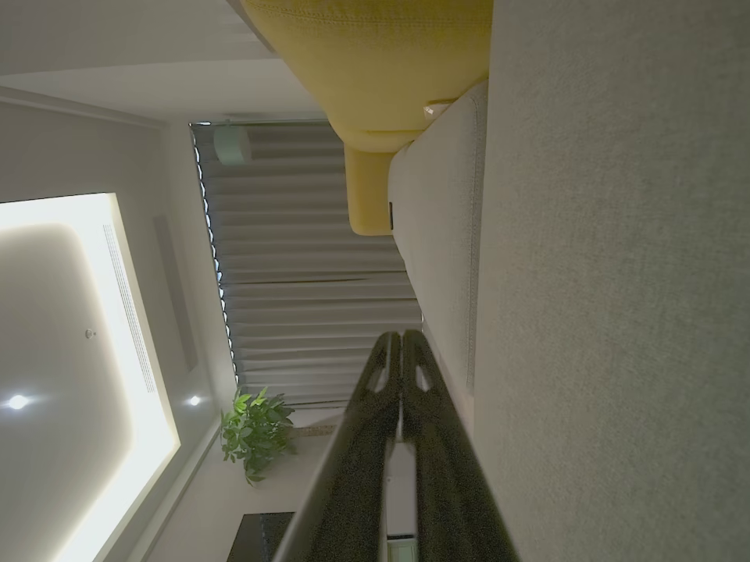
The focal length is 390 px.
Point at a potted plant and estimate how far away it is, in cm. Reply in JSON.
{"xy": [256, 430], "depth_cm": 341.7}
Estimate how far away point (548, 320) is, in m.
0.24
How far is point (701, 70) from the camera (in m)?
0.13
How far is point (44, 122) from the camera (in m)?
2.16
